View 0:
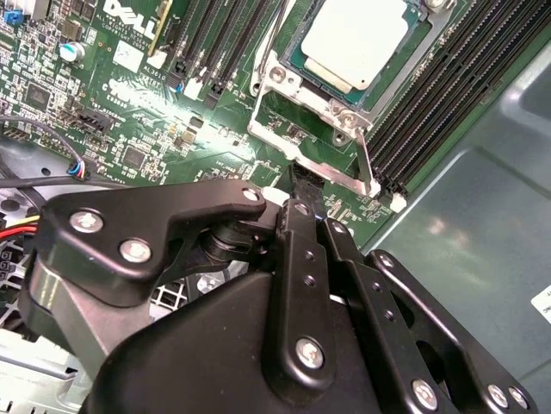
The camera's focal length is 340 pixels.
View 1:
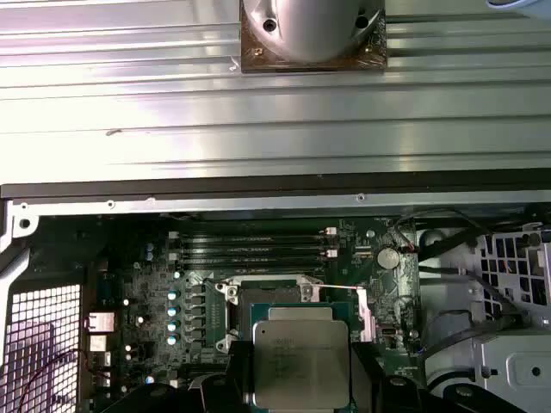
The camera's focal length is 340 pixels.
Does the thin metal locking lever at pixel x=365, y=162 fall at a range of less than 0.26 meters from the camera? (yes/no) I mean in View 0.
Yes
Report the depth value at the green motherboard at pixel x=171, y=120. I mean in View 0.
0.195 meters, roughly.
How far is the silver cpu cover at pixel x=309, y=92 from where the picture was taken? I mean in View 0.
Somewhere near 0.184 meters.
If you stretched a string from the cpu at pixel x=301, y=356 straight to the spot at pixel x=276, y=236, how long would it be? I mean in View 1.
It's about 0.187 meters.
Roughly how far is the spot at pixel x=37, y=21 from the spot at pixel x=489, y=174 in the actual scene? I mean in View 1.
~0.490 meters
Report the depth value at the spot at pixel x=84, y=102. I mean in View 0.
0.189 meters from the camera.
